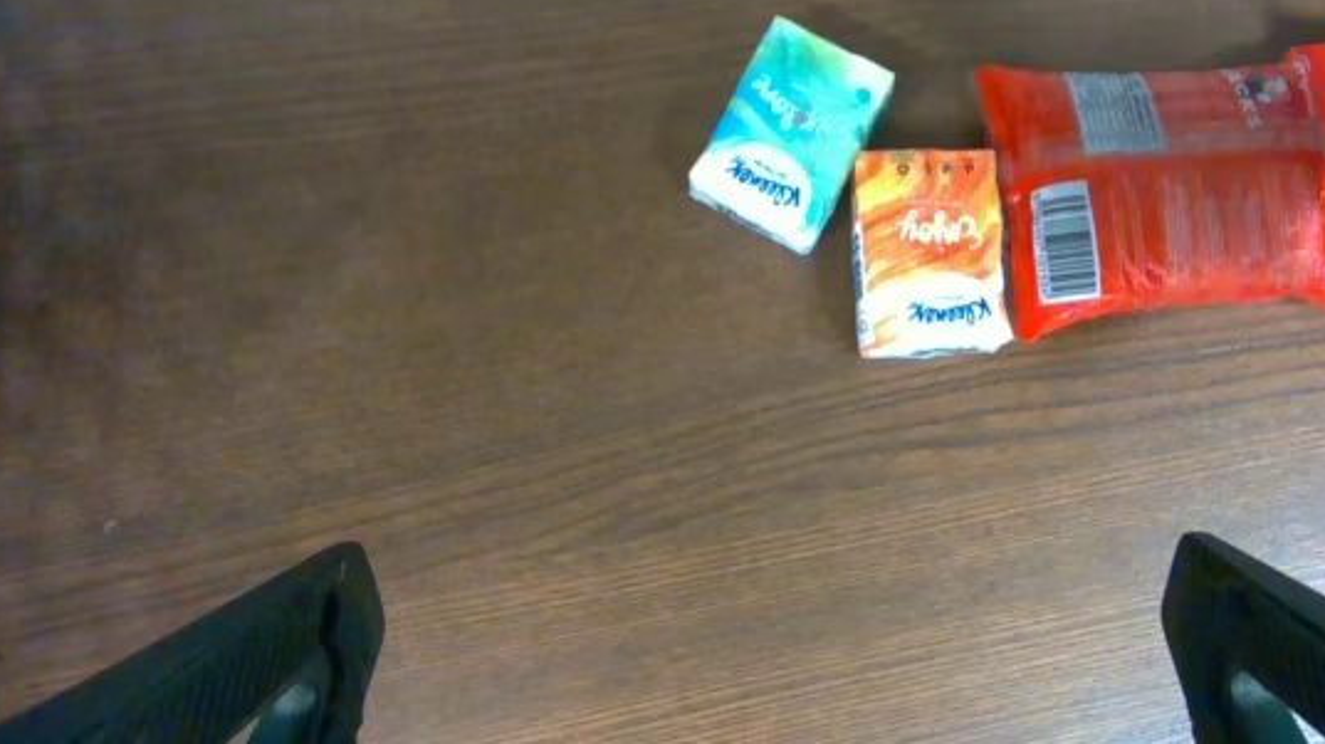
For the sentence 'the barcode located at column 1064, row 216 is ___ than the small orange snack packet located at column 928, row 201', which word would give a wrong statement, smaller or bigger?
=> bigger
If the small orange snack packet located at column 928, row 201 were tagged 'small' and the barcode tagged 'large', would the tags be wrong?
=> yes
